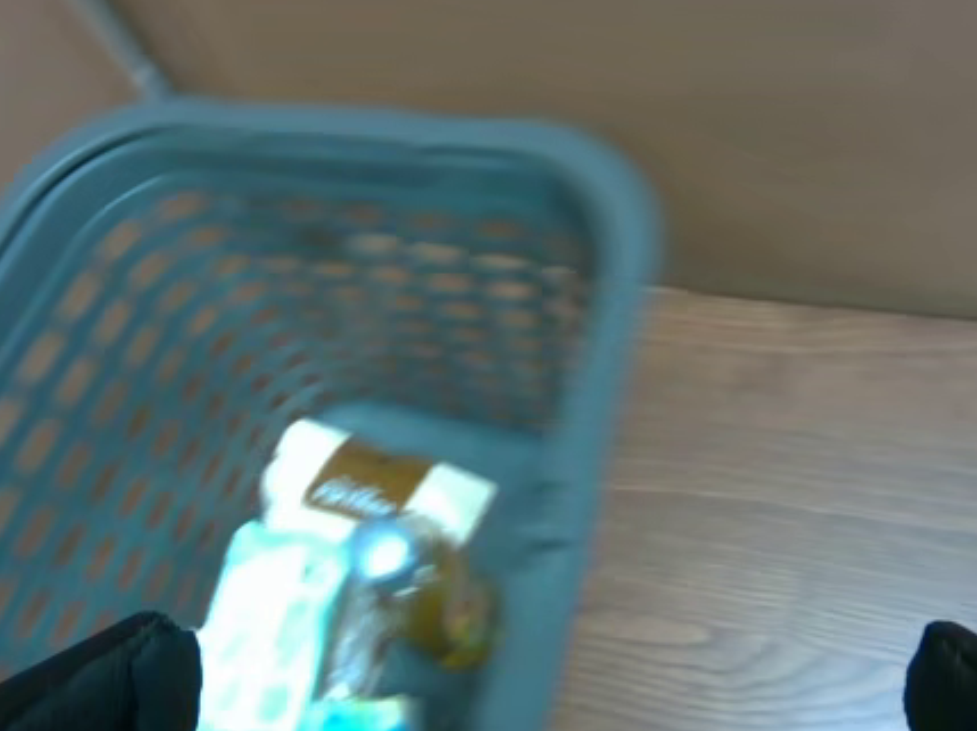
How far must you still advance to be level with the basket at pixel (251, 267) (inches)? 13.4 inches
How far must you still advance to be level with the bottle (inches)? 8.4 inches
What's the horizontal offset of the bottle from the tool tip in this view (inches)? 2.1 inches to the left
Relative to the gripper, is the basket on the left? (Y/N) Y
